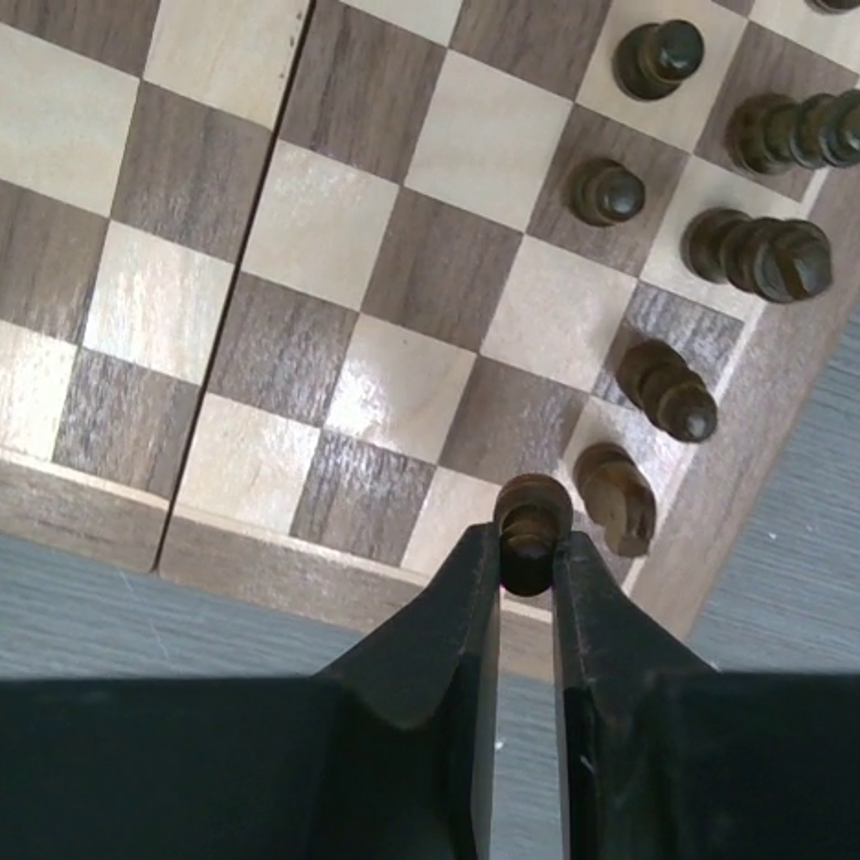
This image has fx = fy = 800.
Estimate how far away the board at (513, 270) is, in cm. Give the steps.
Actual span ~ 14.2 cm
Opposite edges: (259, 197), (823, 359)
Apparent span = sqrt((823 - 259)**2 + (359 - 197)**2) = 587 px
Depth = focal length * actual span / apparent span = 800 * 14.2 / 587 = 19.4 cm
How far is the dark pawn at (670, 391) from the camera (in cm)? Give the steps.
Actual span ~ 1.4 cm
Opposite edges: (647, 414), (692, 371)
Apparent span = sqrt((692 - 647)**2 + (414 - 371)**2) = 62 px
Depth = focal length * actual span / apparent span = 800 * 1.4 / 62 = 18.1 cm
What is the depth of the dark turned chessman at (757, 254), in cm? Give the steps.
Actual span ~ 1.4 cm
Opposite edges: (752, 293), (763, 219)
Apparent span = sqrt((763 - 752)**2 + (293 - 219)**2) = 75 px
Depth = focal length * actual span / apparent span = 800 * 1.4 / 75 = 14.9 cm
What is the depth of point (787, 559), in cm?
25.2
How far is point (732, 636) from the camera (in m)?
0.260
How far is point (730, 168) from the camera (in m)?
0.186
